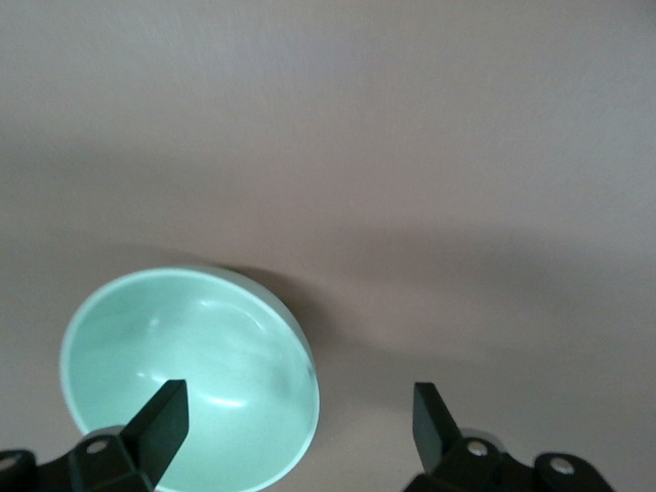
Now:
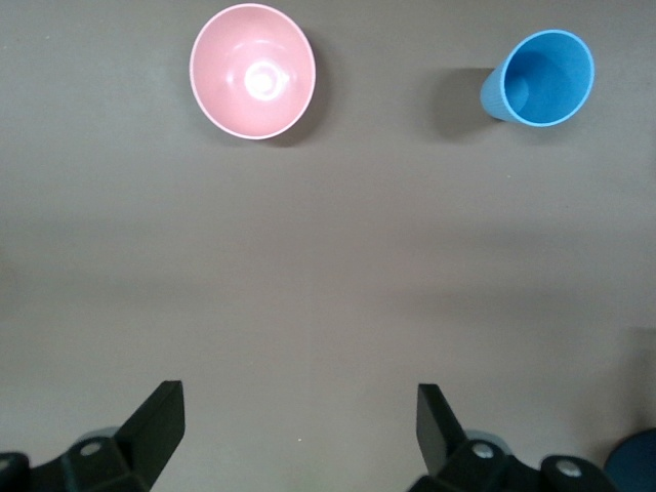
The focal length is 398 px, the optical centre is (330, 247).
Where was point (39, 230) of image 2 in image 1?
out of view
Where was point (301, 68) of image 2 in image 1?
out of view
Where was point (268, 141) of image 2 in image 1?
out of view
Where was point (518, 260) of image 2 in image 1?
out of view
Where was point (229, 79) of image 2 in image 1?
out of view
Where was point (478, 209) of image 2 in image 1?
out of view
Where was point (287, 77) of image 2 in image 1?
out of view
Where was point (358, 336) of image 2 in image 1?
[388, 432]
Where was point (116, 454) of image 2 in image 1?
on the gripper
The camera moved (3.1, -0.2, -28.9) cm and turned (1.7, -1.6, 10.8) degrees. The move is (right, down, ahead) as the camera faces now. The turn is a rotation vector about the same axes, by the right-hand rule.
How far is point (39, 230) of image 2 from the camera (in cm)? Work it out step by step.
Same point in image 1: out of view, so can't triangulate
Depth by eye: about 53.7 cm
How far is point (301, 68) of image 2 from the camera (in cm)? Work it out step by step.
Same point in image 1: out of view, so can't triangulate
Depth by eye: about 44.9 cm
